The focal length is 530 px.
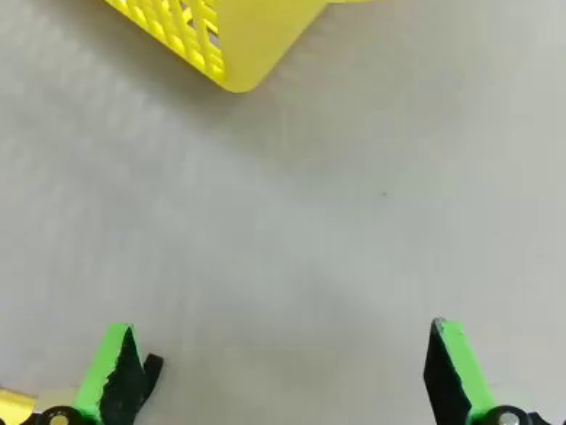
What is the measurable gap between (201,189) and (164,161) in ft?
0.07

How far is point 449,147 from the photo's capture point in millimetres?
275

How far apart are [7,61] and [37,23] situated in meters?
0.03

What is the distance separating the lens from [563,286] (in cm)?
27.7

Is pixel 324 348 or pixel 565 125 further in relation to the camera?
pixel 565 125

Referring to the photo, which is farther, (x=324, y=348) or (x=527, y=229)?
(x=527, y=229)

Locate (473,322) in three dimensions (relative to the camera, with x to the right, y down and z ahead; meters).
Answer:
(0.102, 0.060, 0.266)

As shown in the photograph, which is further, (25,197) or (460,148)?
(460,148)

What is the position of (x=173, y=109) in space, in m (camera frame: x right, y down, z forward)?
(-0.055, -0.051, 0.256)

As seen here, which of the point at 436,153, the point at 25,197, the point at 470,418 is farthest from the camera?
the point at 436,153

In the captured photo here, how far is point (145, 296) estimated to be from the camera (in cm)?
24.4

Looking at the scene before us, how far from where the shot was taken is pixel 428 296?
26.4 cm

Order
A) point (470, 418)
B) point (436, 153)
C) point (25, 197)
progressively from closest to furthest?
point (470, 418), point (25, 197), point (436, 153)

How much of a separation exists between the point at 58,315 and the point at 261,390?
0.10 m

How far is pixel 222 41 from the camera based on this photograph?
183 mm

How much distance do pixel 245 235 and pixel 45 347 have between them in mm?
114

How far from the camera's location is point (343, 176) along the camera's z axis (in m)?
0.26

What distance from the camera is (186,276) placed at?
0.812 feet

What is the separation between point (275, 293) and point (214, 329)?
3.4cm

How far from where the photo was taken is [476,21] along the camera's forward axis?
28.7 centimetres

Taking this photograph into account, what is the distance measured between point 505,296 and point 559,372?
0.205ft

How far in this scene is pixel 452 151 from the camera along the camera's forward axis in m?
0.28

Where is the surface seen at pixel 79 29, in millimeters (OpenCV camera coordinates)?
(-108, -95, 253)
